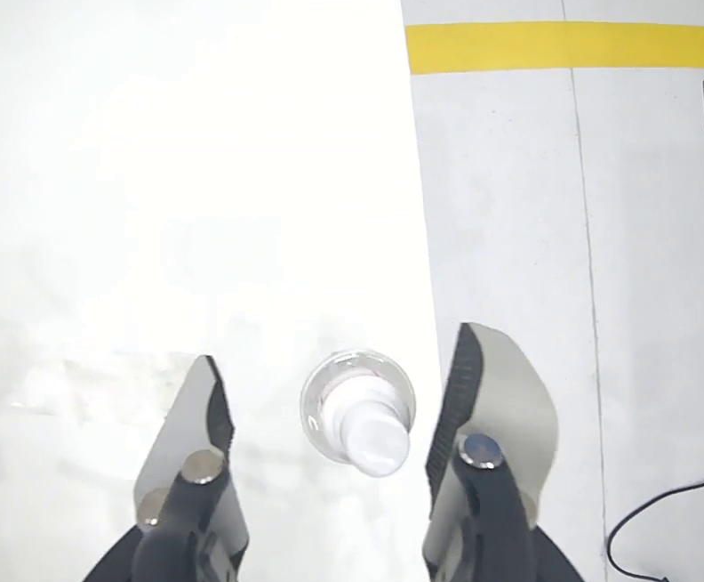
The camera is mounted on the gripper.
Query: closest to cam between pixel <165, 577> and pixel <372, 515>?
Result: pixel <165, 577>
Query: closest to cam between pixel <511, 241> and pixel <225, 119>?
Result: pixel <225, 119>
Query: closest to cam between pixel <13, 32> and pixel <690, 50>?
Result: pixel <13, 32>
Query: Distance of pixel <289, 489> from the lens?
Result: ~8.9 in
Query: what is distance between pixel <289, 489> and pixel <165, 577>
Result: ~7.0 in
Query: Straight-line distance, pixel <225, 119> to pixel <690, 50>?
Result: ~47.9 in
